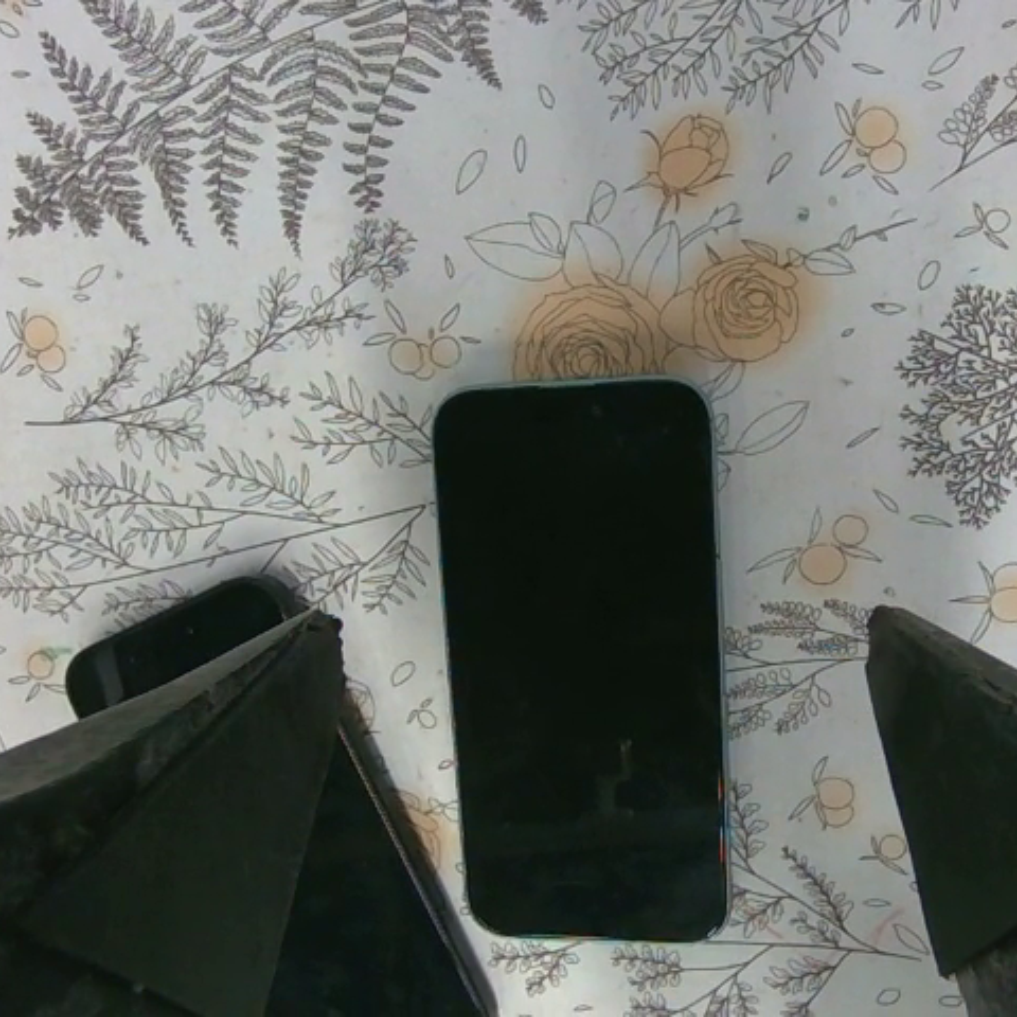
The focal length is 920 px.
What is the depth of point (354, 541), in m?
0.246
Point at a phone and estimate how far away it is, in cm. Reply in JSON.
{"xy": [571, 465], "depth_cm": 22.7}
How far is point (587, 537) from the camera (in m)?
0.229
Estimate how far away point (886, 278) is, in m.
0.223
